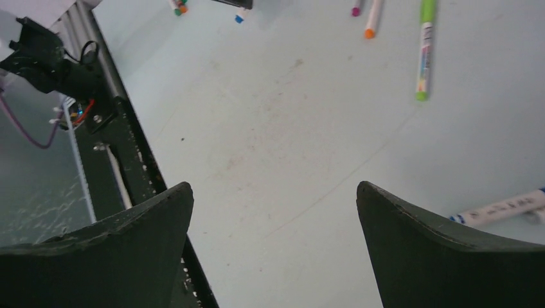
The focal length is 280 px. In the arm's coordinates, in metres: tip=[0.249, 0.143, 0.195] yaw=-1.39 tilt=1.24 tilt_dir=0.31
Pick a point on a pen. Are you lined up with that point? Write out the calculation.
Pen: pixel (426, 31)
Where the gripper would land if it went straight down: (335, 220)
Offset right in the image ≈ 0.127 m
Offset up in the image ≈ 0.213 m
Image right, in the arm's axes = (cos(yaw), sin(yaw)) = (cos(-1.39), sin(-1.39)) = (0.180, -0.984)
Image up, in the arm's axes = (-sin(yaw), cos(yaw)) = (0.984, 0.180)
Move = offset right × image right + offset up × image up = 0.127 × (0.180, -0.984) + 0.213 × (0.984, 0.180) = (0.232, -0.087) m
Goal = tip + move = (0.249, 0.143) + (0.232, -0.087) = (0.481, 0.056) m
Distance to move = √(0.232² + (-0.087)²) = 0.248 m
Lined up (within 0.02 m)? 0.248 ≥ 0.02, so no
